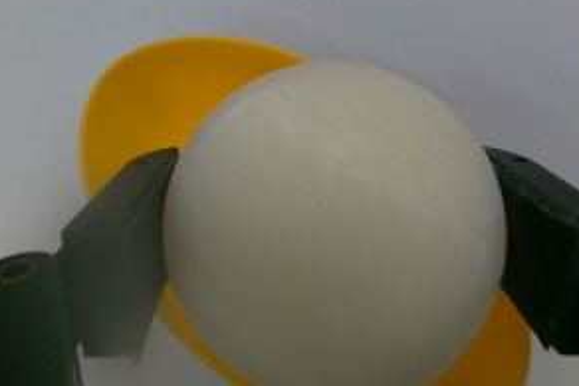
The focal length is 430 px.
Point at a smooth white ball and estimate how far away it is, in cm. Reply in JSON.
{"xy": [336, 232], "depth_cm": 7.2}
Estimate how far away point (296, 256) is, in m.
0.072
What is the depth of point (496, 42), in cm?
17.6
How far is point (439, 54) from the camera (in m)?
0.176
